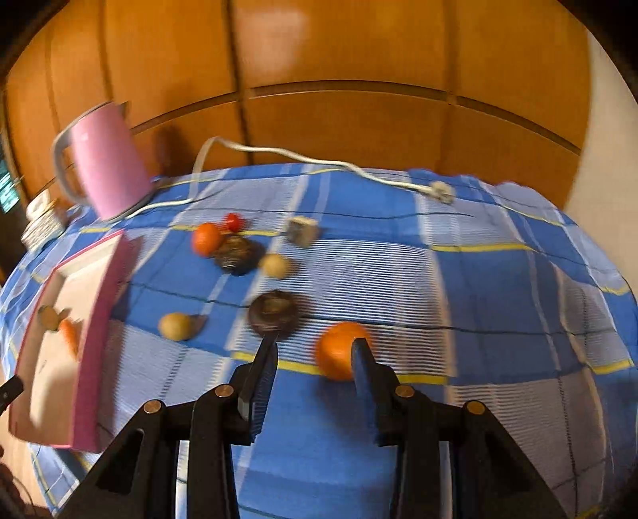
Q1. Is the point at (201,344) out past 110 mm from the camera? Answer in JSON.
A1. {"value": true}

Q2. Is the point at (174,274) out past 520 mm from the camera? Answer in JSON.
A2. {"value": false}

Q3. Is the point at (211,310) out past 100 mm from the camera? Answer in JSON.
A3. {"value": true}

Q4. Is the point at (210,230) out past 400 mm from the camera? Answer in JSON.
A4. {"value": false}

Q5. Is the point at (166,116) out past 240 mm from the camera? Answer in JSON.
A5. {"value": true}

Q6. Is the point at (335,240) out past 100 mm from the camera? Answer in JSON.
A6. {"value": true}

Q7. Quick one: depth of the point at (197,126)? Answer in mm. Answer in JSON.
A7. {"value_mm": 401}

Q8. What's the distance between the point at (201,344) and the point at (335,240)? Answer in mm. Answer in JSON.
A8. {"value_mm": 174}

